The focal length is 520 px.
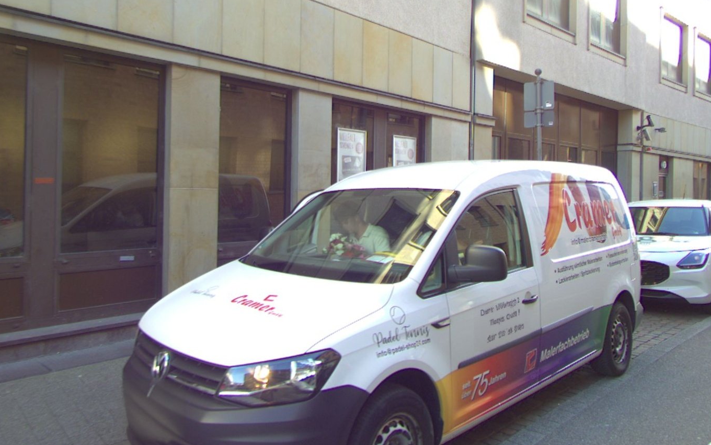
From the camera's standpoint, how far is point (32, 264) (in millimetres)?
4498

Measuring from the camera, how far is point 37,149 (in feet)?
14.6

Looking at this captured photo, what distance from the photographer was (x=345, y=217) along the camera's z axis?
4194 mm

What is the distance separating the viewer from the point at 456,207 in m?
3.15

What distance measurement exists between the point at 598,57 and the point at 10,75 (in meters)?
12.9

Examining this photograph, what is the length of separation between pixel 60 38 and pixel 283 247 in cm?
283

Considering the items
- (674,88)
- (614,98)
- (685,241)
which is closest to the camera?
(685,241)

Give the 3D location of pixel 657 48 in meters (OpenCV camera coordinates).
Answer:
(9.04, -5.04, 16.18)

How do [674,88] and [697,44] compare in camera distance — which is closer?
[674,88]

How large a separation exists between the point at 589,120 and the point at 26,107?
44.0 ft

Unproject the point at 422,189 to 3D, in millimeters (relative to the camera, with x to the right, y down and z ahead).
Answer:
(443, -211, 3515)

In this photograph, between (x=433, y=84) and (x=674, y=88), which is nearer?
(x=433, y=84)

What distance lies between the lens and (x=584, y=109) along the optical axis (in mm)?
13904

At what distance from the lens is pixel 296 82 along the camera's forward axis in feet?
21.3

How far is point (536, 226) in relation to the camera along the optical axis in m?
3.69

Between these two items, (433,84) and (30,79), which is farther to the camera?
(433,84)

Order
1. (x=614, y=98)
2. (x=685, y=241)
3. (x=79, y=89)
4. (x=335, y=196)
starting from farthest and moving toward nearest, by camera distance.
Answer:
(x=614, y=98) > (x=685, y=241) > (x=79, y=89) > (x=335, y=196)

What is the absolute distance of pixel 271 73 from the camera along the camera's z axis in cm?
622

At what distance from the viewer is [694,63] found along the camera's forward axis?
59.7 ft

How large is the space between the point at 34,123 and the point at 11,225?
1029 millimetres

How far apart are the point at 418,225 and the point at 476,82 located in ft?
22.7

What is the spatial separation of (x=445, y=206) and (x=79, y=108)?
11.9 ft

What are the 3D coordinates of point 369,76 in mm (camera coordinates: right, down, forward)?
(204, -2070, 7562)
